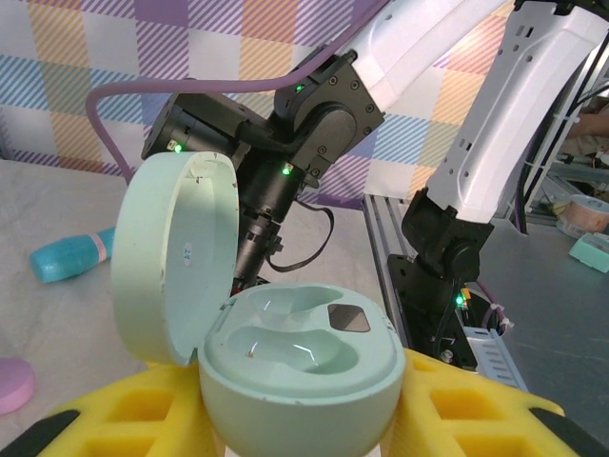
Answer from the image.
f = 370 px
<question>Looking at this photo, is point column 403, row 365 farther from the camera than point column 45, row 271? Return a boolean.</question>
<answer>False</answer>
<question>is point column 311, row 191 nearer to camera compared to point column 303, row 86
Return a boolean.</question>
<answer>False</answer>
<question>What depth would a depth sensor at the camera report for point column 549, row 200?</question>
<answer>0.849 m</answer>
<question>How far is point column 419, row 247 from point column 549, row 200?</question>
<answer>0.625 m</answer>
